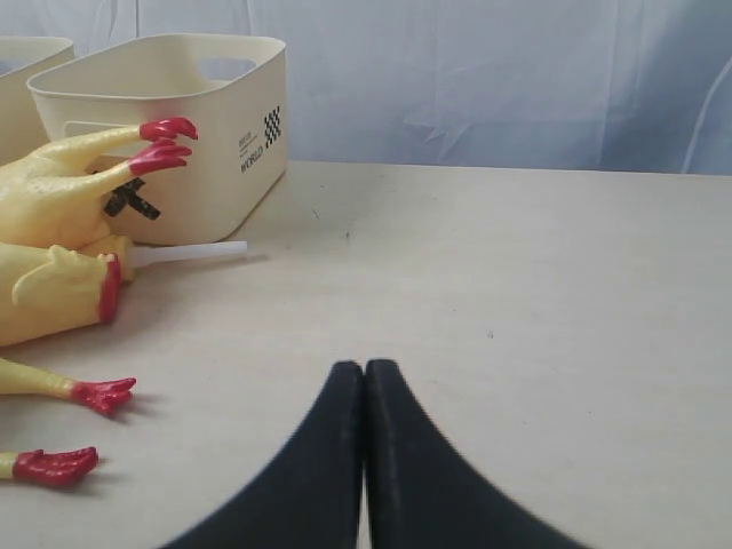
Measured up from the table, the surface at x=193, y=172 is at 7.7 cm.
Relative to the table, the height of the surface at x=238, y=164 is 6.6 cm.
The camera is 26.9 cm above the table.
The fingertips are 17.9 cm off the table.
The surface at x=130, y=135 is 11.8 cm above the table.
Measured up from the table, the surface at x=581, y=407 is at 0.0 cm.
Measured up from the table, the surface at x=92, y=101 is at 13.8 cm.
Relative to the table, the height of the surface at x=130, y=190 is 6.0 cm.
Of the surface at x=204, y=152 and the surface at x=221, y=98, the surface at x=204, y=152 is lower.
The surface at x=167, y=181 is 7.1 cm above the table.
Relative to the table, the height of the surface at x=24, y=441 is 0.0 cm.
